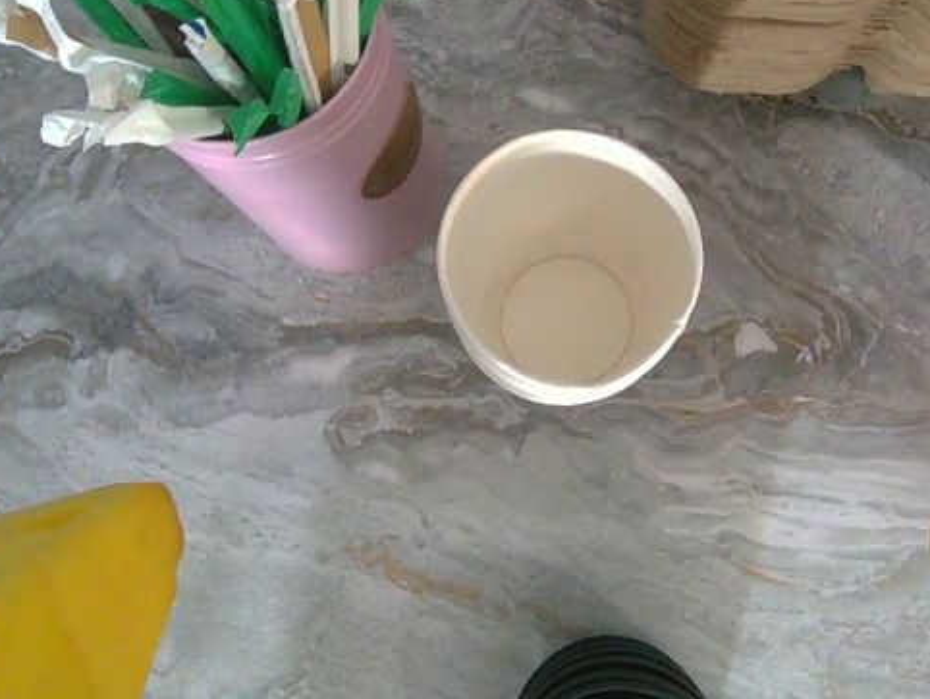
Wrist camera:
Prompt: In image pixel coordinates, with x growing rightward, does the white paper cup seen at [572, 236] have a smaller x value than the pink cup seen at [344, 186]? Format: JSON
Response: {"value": "no"}

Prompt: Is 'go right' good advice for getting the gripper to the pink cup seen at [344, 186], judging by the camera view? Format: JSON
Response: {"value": "no"}

